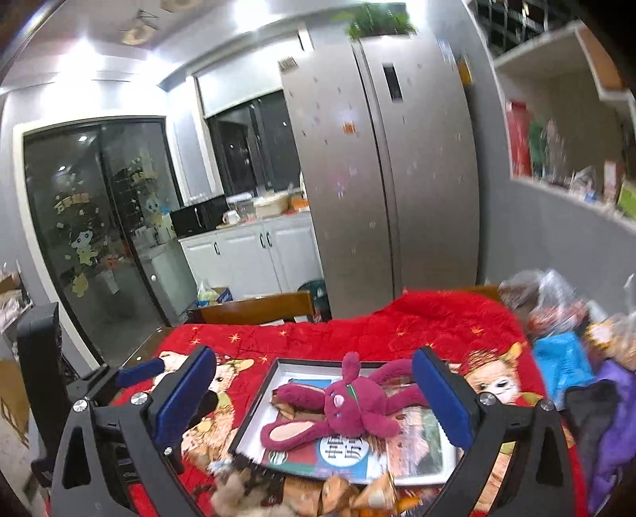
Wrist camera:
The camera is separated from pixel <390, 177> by 106.7cm.
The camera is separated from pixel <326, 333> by 53.7cm.
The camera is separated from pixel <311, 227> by 170.1cm.
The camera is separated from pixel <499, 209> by 88.3cm.
